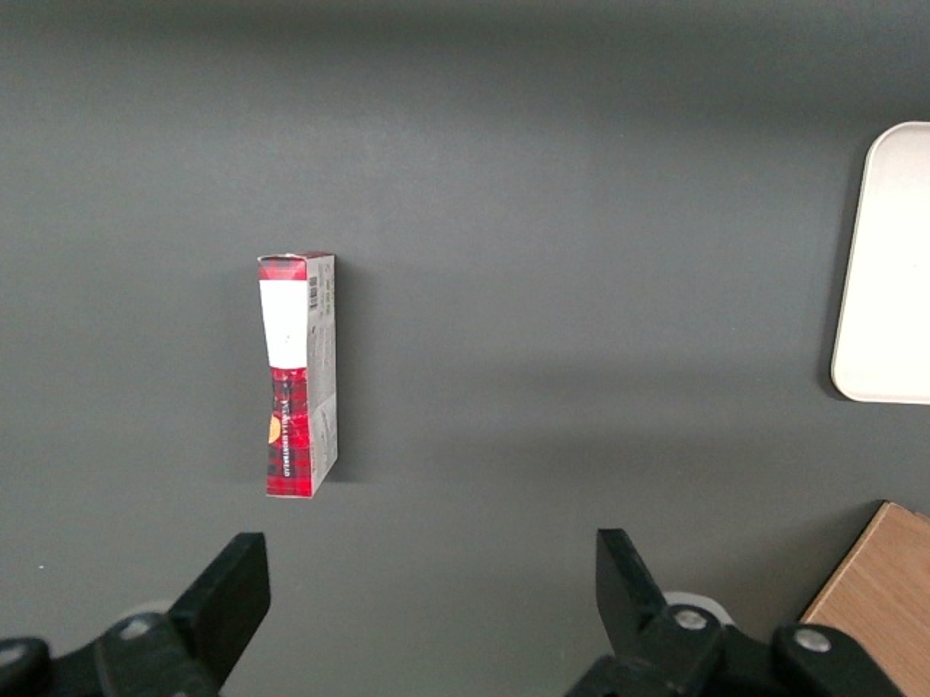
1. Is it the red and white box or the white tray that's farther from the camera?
the white tray
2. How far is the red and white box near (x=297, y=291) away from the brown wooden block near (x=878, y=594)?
about 616 mm
